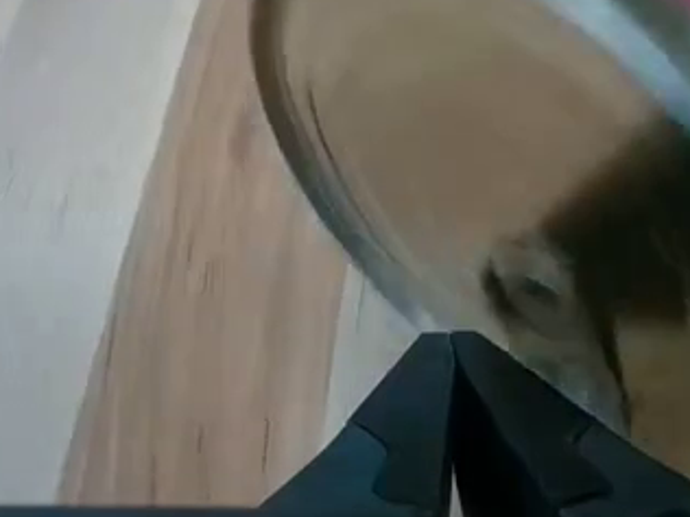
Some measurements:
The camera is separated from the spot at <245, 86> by 16 centimeters.
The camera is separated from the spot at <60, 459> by 13 centimeters.
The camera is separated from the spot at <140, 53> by 16 centimeters.
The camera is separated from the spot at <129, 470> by 12 centimeters.
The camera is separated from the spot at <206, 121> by 15 centimeters.
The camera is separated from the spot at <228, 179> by 15 centimeters.
